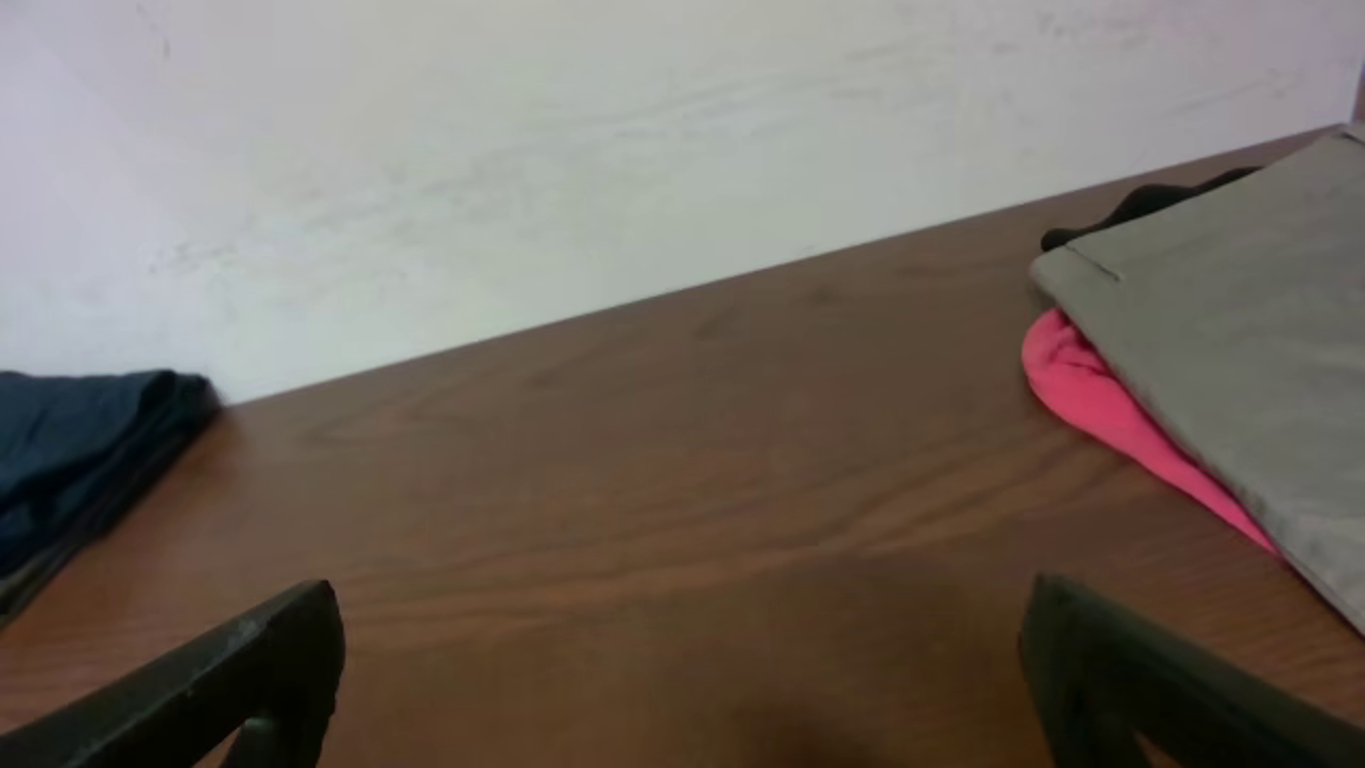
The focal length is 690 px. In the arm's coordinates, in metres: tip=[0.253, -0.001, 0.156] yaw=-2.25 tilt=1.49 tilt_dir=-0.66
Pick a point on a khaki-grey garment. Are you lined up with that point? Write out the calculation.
Khaki-grey garment: at (1210, 291)
Spot straight below the gripper: below the image
Gap right in the image ≈ 0.255 m
Gap up in the image ≈ 0.278 m
Image right, in the arm's axes = (cos(yaw), sin(yaw)) = (cos(-2.25), sin(-2.25)) = (-0.628, -0.778)
Image up, in the arm's axes = (-sin(yaw), cos(yaw)) = (0.778, -0.628)
Move = gap right × image right + gap up × image up = 0.255 × (-0.628, -0.778) + 0.278 × (0.778, -0.628) = (0.056, -0.373) m
Target = tip + move = (0.253, -0.001) + (0.056, -0.373) = (0.309, -0.374) m
Length of the move = √(0.056² + (-0.373)²) = 0.377 m
Lined up (within 0.02 m)? 0.377 ≥ 0.02, so no
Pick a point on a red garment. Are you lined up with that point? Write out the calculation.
Red garment: at (1078, 387)
Spot straight below the gripper: below the image
Gap right in the image ≈ 0.171 m
Gap up in the image ≈ 0.245 m
Image right, in the arm's axes = (cos(yaw), sin(yaw)) = (cos(-2.25), sin(-2.25)) = (-0.628, -0.778)
Image up, in the arm's axes = (-sin(yaw), cos(yaw)) = (0.778, -0.628)
Move = gap right × image right + gap up × image up = 0.171 × (-0.628, -0.778) + 0.245 × (0.778, -0.628) = (0.083, -0.287) m
Target = tip + move = (0.253, -0.001) + (0.083, -0.287) = (0.336, -0.288) m
Length of the move = √(0.083² + (-0.287)²) = 0.299 m
Lined up (within 0.02 m)? 0.299 ≥ 0.02, so no
